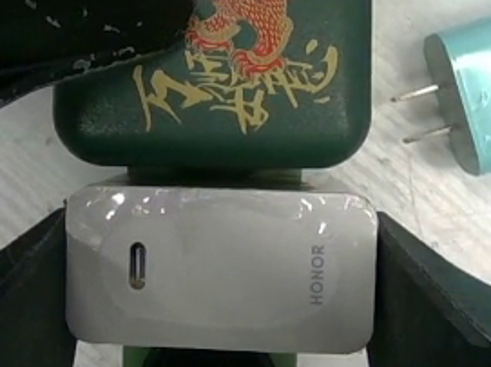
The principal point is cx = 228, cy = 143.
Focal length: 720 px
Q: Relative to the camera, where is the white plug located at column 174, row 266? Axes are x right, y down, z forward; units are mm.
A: -9, 22, 125
